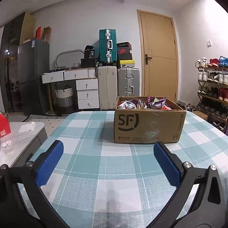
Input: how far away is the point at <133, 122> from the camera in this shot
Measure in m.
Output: 0.31 metres.
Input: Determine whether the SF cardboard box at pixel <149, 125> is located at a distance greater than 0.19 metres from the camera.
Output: Yes.
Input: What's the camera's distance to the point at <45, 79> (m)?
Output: 1.72 metres.
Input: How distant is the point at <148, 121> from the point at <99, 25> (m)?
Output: 2.66 metres.
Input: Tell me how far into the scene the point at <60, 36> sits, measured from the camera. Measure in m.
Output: 1.83 metres.
